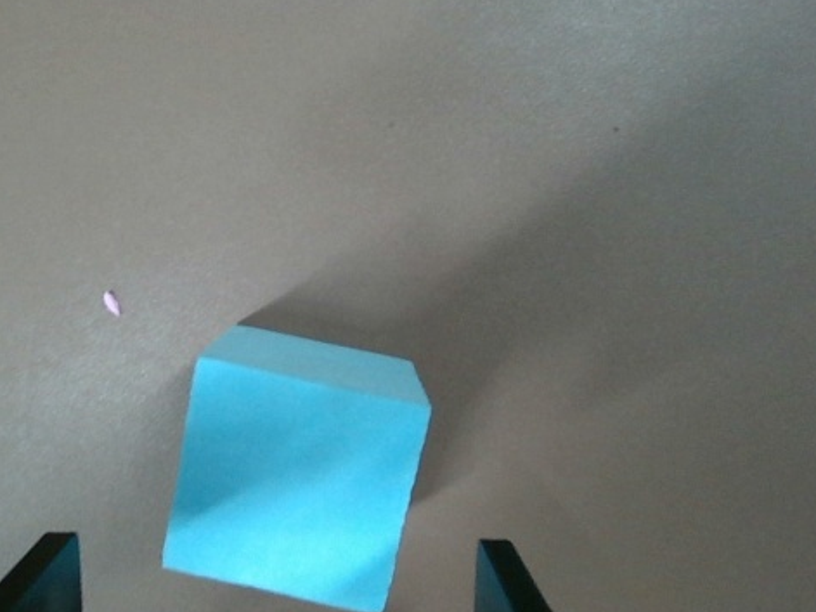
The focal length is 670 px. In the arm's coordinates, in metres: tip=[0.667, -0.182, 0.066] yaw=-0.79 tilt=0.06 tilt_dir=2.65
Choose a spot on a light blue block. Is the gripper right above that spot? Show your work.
Light blue block: pixel (297, 475)
Where the gripper would land: (284, 551)
Gap right in the image ~ 0.004 m
Gap up in the image ~ 0.021 m
Image right, in the arm's axes = (cos(yaw), sin(yaw)) = (cos(-0.79), sin(-0.79)) = (0.704, -0.710)
Image up, in the arm's axes = (-sin(yaw), cos(yaw)) = (0.710, 0.704)
Move = gap right * image right + gap up * image up = 0.004 * (0.704, -0.710) + 0.021 * (0.710, 0.704) = (0.018, 0.012) m
Goal = tip + move = (0.667, -0.182) + (0.018, 0.012) = (0.685, -0.170) m
Distance to move = sqrt(0.018**2 + 0.012**2) = 0.022 m
Lined up (within 0.02 m)? 0.022 >= 0.02, so no
